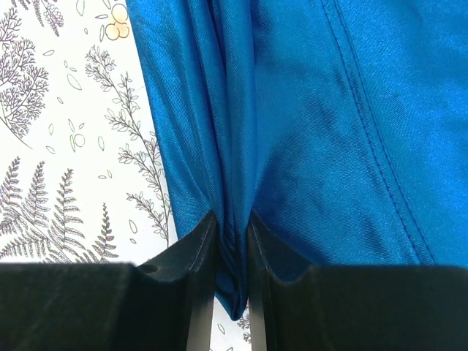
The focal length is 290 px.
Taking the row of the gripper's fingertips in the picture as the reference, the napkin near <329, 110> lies above it.
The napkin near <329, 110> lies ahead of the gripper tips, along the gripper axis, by 2.8 cm.
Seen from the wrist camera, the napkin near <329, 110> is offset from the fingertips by 4.5 cm to the right.
